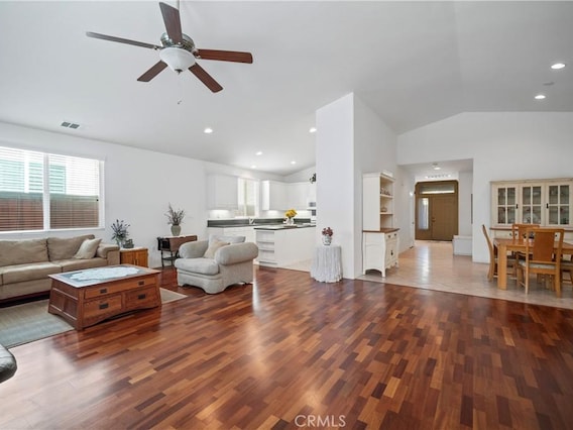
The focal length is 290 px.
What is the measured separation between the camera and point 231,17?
315cm

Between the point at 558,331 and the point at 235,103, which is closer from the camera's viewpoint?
the point at 558,331

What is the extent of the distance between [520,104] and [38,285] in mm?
9265

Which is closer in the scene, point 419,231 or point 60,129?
point 60,129

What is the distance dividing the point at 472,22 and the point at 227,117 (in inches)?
155

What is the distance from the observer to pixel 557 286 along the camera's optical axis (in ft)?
13.5

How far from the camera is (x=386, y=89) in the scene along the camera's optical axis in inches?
207

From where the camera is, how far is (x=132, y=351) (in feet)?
8.41

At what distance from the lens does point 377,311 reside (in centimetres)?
358

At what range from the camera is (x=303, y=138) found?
7221 millimetres

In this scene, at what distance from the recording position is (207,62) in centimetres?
390

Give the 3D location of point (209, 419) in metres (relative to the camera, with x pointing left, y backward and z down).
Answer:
(0.46, -1.71, 1.21)

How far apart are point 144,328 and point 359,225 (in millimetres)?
3960

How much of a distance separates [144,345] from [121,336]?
39 cm

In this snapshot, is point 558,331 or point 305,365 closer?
point 305,365

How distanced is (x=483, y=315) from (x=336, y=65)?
3.82 m

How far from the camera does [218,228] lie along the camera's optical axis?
25.4ft

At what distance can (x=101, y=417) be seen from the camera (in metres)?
1.72

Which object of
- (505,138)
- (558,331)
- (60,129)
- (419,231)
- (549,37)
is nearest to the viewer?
(558,331)

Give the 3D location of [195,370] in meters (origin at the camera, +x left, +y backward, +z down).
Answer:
(0.71, -2.24, 1.21)

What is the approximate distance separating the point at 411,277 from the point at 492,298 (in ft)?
4.83

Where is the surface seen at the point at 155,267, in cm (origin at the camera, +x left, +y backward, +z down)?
(297, -655, 120)

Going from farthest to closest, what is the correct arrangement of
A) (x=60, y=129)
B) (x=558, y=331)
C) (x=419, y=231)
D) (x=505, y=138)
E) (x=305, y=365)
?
(x=419, y=231) → (x=505, y=138) → (x=60, y=129) → (x=558, y=331) → (x=305, y=365)
